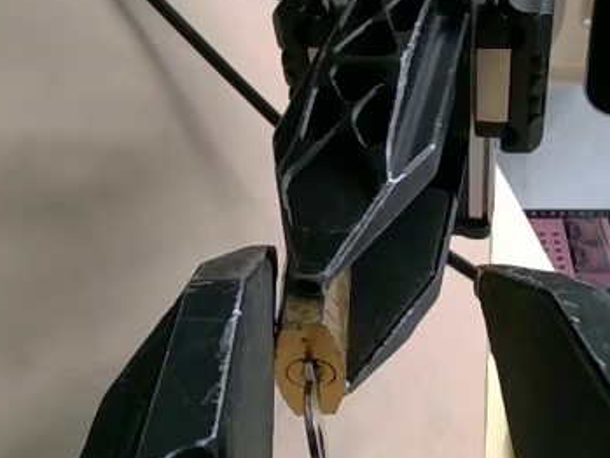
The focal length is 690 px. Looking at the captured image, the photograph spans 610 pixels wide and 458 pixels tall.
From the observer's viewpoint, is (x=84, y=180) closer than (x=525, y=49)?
No

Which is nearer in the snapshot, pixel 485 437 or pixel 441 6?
pixel 441 6

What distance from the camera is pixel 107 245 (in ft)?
0.742

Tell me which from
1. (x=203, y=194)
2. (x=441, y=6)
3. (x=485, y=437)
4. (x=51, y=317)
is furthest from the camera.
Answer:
(x=485, y=437)

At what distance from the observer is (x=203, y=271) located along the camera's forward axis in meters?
0.101

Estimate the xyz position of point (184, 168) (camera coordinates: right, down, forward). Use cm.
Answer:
(-4.7, -2.3, 27.4)

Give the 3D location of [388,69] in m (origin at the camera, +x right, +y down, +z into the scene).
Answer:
(0.014, -0.025, 0.110)

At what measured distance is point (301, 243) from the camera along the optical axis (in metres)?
0.093

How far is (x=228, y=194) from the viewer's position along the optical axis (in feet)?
0.955

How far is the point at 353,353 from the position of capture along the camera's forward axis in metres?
0.111

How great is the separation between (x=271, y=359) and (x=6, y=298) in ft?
0.372

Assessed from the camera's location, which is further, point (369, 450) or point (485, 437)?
point (485, 437)

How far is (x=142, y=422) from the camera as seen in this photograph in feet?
0.218

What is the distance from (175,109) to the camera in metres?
0.282

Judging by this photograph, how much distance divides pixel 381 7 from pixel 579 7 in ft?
0.202

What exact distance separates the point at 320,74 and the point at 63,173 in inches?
5.30

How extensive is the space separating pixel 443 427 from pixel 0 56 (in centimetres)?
27.1

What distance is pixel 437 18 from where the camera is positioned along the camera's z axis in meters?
0.129

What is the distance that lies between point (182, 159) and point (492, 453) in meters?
0.262

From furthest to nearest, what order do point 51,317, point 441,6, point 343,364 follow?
point 51,317, point 441,6, point 343,364

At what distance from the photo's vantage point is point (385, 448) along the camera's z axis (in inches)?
12.05

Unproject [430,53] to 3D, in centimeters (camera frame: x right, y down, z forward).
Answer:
(2.3, -3.1, 12.3)

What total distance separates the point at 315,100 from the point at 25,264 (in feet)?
0.400
